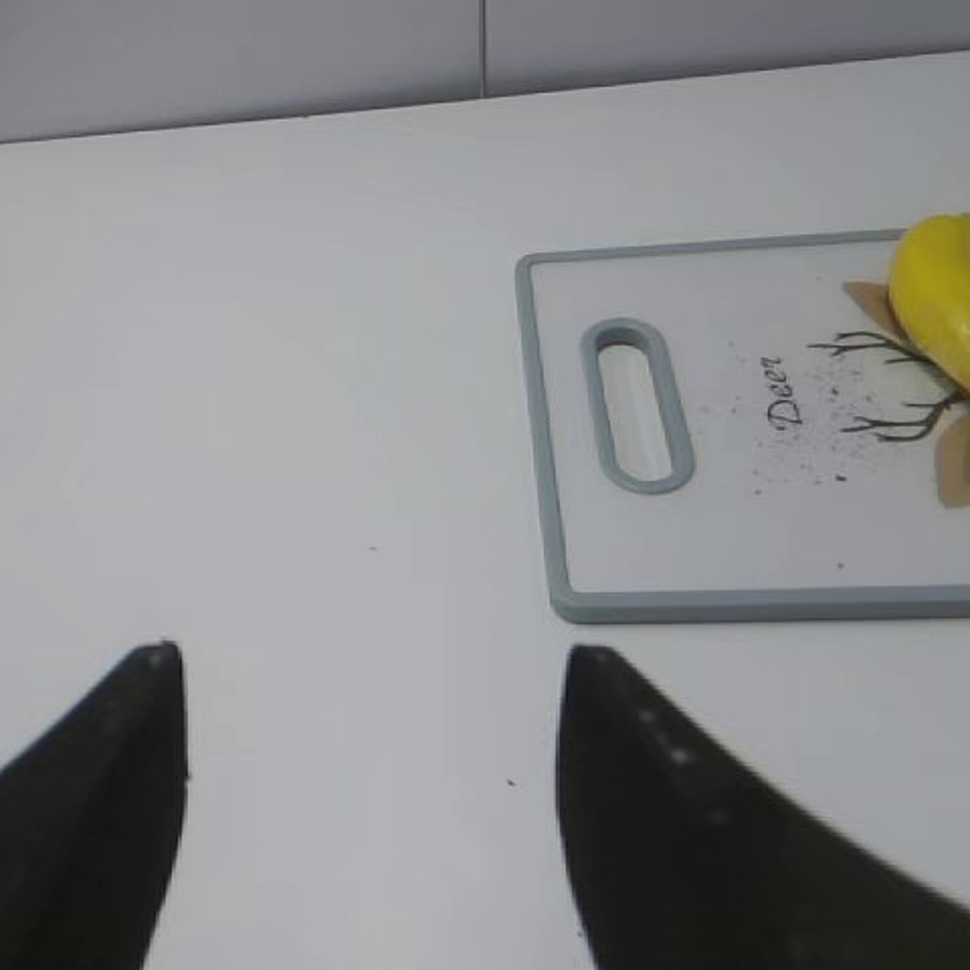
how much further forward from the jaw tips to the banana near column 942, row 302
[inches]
13.3 inches
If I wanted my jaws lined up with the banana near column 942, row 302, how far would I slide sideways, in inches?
right by 10.1 inches
